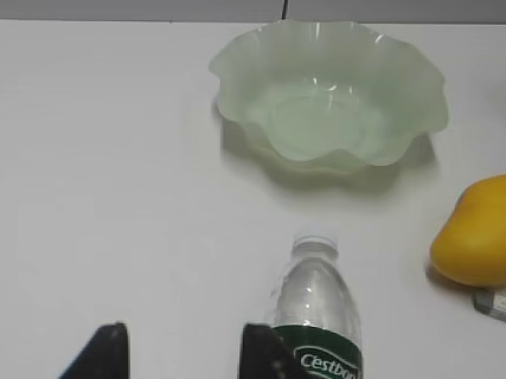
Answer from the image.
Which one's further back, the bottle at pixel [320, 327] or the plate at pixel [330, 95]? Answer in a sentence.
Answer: The plate is the farther one.
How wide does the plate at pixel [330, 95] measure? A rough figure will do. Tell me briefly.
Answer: 20 cm
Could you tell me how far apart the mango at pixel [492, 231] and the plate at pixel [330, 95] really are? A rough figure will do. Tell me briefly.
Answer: Looks like 24 cm.
